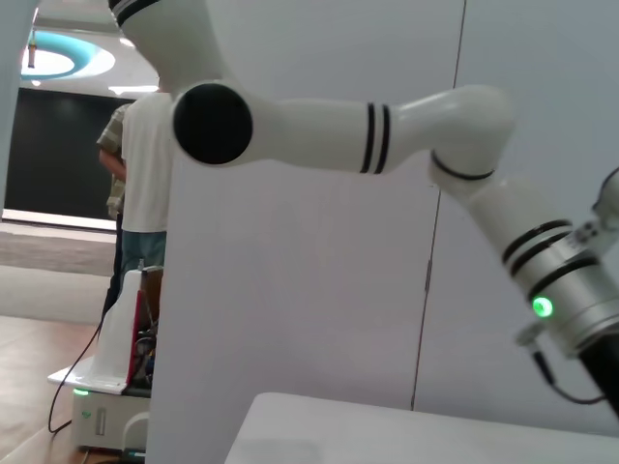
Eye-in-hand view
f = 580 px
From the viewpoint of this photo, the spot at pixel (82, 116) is 446.8 cm away.
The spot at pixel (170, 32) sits 42.4 cm from the camera.
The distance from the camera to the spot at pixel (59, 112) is 447.7 cm.
